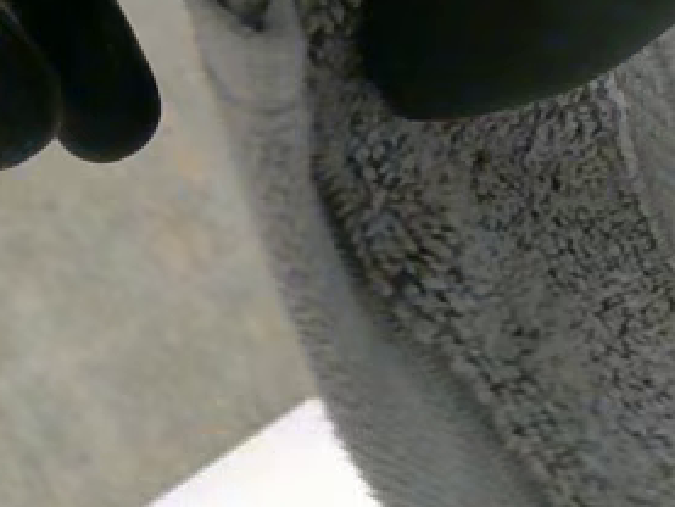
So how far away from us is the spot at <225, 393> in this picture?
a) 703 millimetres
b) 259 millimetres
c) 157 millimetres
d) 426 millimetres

a)

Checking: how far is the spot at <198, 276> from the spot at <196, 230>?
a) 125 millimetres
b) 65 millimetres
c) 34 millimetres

c)

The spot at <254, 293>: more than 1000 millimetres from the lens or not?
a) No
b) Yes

a)

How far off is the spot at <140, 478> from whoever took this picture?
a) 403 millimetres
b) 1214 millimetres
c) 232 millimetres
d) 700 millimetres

d)

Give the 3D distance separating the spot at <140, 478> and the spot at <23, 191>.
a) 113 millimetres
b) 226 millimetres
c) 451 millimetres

b)

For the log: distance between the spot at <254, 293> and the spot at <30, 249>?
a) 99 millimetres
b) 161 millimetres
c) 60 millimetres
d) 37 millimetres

b)

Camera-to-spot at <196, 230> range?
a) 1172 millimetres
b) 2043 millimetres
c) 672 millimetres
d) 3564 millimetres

c)

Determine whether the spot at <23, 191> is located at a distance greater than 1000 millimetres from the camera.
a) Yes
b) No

b)

